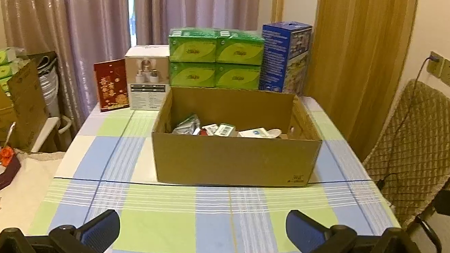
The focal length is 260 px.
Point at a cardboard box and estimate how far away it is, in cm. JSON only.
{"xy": [184, 159], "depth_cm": 50.8}
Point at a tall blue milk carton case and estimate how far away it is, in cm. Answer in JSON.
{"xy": [286, 39], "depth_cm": 64.6}
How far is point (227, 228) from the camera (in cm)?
46.2
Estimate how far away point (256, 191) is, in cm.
54.4
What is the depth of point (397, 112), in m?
0.85
